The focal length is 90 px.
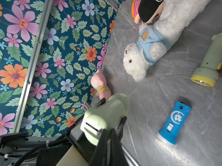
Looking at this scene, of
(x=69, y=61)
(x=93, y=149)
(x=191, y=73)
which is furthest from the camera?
(x=69, y=61)

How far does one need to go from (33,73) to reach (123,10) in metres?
0.63

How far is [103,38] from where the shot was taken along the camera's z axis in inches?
27.08

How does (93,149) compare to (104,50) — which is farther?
(104,50)

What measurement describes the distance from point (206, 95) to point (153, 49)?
0.18 m

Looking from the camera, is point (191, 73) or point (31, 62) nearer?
point (191, 73)

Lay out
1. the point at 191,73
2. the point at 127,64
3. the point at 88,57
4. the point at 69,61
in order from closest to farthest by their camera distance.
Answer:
the point at 191,73 < the point at 127,64 < the point at 69,61 < the point at 88,57

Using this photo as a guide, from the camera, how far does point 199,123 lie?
0.26 m

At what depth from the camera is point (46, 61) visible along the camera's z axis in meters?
0.51

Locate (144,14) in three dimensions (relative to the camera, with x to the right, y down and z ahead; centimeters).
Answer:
(12.7, -24.6, 36.0)

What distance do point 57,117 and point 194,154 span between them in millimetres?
692

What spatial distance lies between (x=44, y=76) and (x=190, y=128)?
67.0 cm

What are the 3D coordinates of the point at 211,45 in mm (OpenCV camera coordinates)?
(249, -87, 242)

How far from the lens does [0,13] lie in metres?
0.36

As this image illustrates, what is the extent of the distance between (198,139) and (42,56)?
0.70 meters

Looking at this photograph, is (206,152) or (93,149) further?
(206,152)

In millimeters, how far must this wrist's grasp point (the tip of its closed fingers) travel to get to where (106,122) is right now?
11

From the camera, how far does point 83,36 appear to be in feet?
1.96

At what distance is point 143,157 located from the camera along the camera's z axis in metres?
0.35

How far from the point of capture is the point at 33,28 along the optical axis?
0.43m

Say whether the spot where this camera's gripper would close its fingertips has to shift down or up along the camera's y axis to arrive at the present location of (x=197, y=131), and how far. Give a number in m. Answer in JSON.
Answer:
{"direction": "down", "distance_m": 0.069}

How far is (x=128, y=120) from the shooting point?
0.42m

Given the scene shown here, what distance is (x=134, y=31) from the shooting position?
1.590 feet

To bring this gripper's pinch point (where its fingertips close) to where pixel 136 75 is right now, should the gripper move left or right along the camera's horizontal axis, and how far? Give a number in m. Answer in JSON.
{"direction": "right", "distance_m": 0.098}

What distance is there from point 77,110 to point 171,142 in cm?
61.0

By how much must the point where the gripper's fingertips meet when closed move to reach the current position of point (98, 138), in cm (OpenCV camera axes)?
(-0.9, 0.6, 0.4)

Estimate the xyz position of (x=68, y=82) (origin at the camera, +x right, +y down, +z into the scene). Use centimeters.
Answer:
(-28.5, -0.2, 61.2)
